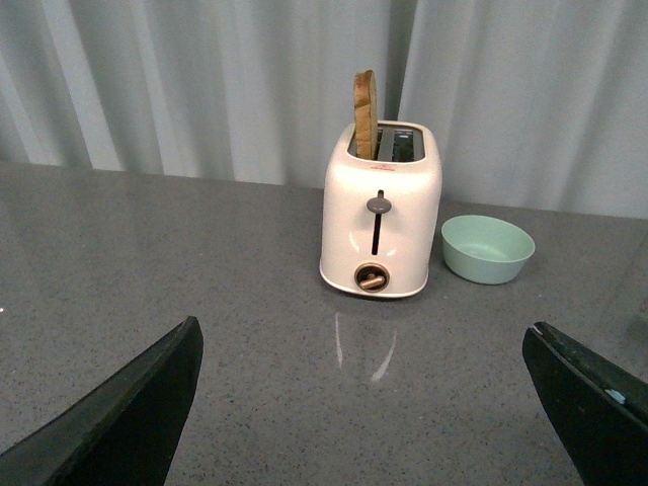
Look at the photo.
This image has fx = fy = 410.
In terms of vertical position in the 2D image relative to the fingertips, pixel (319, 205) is further up.
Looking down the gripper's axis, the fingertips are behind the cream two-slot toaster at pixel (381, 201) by 28.3 cm.
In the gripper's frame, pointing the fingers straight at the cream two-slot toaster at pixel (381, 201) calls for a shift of 4.7 cm right and 8.7 cm down.
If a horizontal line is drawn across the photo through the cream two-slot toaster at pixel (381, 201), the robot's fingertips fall below it.
